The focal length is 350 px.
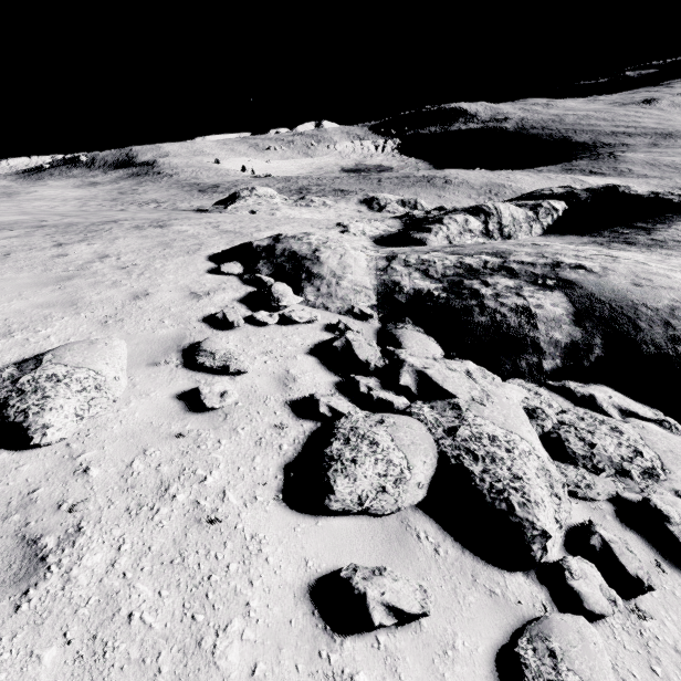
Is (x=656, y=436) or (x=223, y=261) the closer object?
(x=656, y=436)

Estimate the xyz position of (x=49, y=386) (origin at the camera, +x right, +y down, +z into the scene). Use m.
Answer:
(-3.28, 0.52, 3.95)

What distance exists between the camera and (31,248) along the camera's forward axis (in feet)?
32.4

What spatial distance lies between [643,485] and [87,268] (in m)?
11.6

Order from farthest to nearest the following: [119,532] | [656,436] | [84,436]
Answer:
[656,436] → [84,436] → [119,532]

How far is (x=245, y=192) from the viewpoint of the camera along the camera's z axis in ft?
111

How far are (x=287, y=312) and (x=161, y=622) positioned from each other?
5.54m

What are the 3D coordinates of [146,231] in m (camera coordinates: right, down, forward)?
(-7.84, -4.40, 14.24)

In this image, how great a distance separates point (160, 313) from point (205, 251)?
560 cm

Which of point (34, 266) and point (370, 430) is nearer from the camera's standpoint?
point (370, 430)

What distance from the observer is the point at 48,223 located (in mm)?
15985

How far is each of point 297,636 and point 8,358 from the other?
16.9 ft

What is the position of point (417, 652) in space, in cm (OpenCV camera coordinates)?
(57, 230, 260)

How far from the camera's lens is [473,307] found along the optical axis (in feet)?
25.6

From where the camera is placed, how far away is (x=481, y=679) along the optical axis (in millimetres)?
2527

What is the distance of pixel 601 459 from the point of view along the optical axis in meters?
4.76

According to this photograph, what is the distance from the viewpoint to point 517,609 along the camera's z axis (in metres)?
3.03

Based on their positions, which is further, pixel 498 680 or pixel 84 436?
pixel 84 436

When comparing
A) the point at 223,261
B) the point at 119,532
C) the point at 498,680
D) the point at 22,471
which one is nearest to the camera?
the point at 498,680

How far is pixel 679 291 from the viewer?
7.96m

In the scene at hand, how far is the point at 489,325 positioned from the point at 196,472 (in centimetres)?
619

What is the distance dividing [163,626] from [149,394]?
9.18 ft

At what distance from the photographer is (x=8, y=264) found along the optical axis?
27.3 feet
